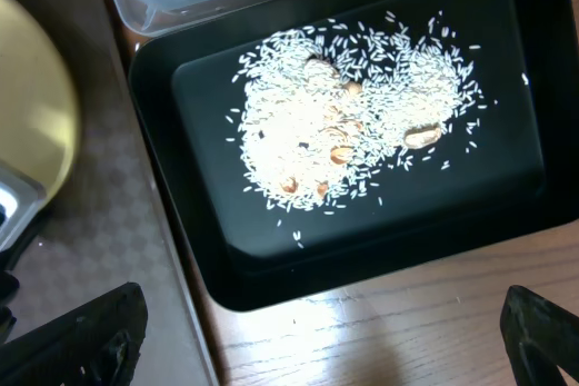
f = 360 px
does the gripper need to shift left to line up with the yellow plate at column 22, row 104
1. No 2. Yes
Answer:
2. Yes
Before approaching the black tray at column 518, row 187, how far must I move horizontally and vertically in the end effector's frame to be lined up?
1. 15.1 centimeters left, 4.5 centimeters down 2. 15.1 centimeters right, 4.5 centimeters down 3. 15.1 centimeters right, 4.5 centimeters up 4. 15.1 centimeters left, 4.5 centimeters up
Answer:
2. 15.1 centimeters right, 4.5 centimeters down
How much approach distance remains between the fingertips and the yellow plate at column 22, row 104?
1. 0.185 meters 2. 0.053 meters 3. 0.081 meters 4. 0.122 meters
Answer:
1. 0.185 meters
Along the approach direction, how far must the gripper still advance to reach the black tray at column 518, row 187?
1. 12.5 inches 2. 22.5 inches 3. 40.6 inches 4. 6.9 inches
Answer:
4. 6.9 inches
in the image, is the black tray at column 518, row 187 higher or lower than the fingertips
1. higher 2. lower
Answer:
1. higher
